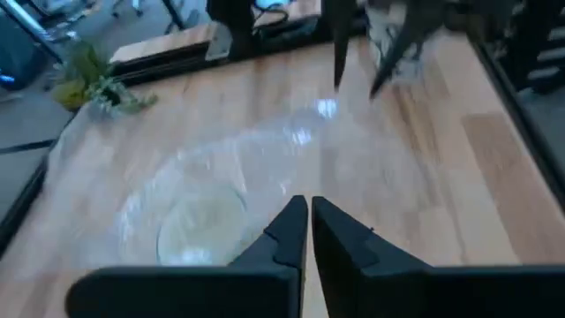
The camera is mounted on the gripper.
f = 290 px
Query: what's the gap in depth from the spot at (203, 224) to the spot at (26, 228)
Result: 8.6 centimeters
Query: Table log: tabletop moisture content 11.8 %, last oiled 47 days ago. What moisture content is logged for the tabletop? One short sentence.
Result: The tabletop's logged moisture content is 11.8 %.
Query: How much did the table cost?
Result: The photo doesn't show what the table cost, so I can't tell.
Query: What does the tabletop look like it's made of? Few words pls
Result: Light brown wood
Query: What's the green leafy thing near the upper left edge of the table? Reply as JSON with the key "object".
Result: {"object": "plant"}
